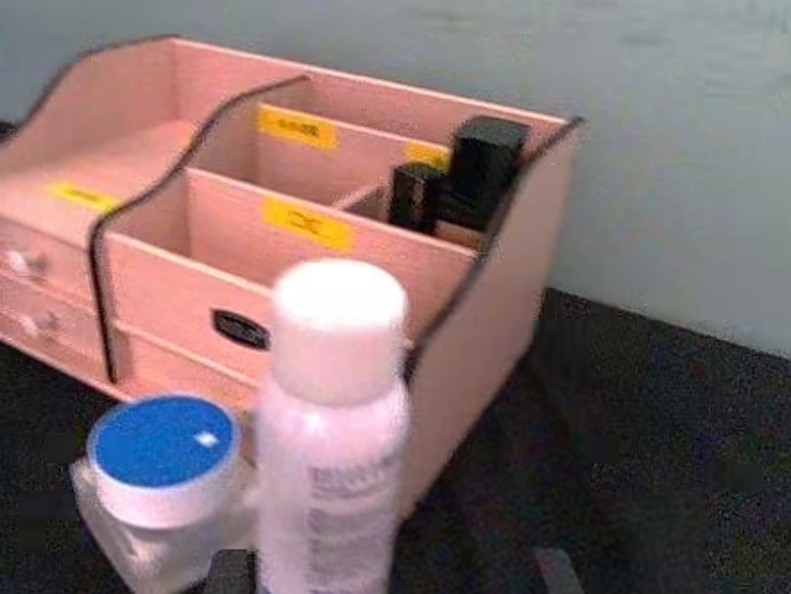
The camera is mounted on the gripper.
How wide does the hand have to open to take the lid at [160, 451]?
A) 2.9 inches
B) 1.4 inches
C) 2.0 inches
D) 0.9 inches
C)
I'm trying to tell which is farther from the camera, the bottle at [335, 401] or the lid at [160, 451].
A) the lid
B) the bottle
A)
